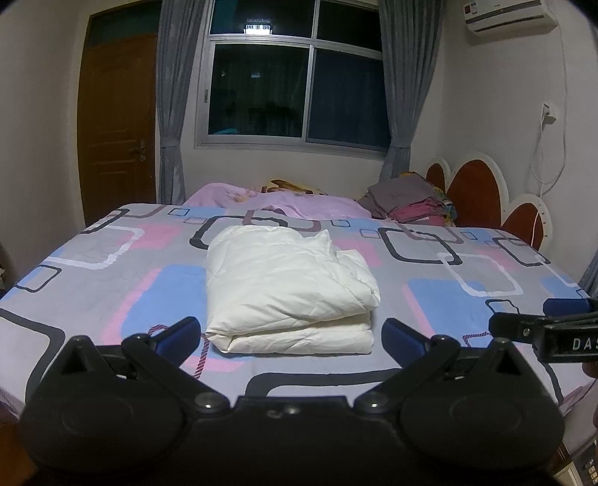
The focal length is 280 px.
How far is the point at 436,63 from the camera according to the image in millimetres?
1839

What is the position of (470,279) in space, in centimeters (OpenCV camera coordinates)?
(45.4, 6.5, 62.7)

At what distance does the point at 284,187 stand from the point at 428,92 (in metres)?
1.570

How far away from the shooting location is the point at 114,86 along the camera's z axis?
1755mm

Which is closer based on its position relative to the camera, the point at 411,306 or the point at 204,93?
the point at 411,306

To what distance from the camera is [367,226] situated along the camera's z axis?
91.0 cm

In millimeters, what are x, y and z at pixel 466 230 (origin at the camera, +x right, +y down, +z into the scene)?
(721, -100, 1031)

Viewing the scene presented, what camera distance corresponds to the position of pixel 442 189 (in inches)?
79.07

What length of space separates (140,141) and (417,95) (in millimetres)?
2396

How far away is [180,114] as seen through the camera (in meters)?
1.901

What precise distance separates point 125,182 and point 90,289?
2.223 metres

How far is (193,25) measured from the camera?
5.046 feet

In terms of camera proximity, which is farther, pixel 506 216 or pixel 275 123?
pixel 275 123

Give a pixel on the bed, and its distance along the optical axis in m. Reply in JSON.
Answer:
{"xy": [467, 269], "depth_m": 0.673}

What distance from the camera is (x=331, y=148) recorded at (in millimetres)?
2232

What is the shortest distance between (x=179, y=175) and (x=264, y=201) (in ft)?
4.153

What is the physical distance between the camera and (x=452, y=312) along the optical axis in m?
0.483

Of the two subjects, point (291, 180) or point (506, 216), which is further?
point (291, 180)
